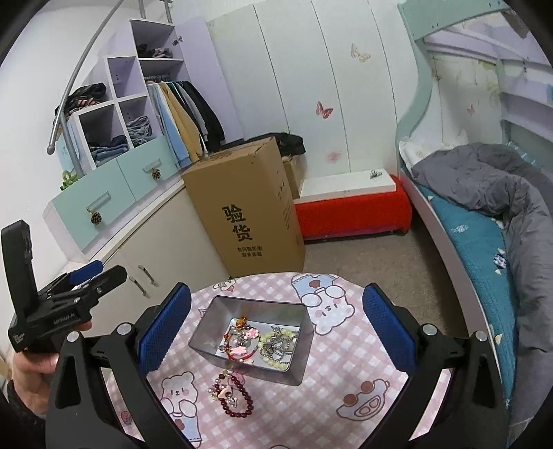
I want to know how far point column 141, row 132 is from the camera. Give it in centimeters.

Approximately 91cm.

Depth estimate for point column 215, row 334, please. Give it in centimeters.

Approximately 29cm.

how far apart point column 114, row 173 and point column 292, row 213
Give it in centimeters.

Approximately 98cm.

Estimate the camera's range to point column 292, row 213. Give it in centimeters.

Approximately 126cm.

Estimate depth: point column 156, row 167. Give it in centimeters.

Approximately 96cm.

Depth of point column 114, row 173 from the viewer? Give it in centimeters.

Approximately 72cm.

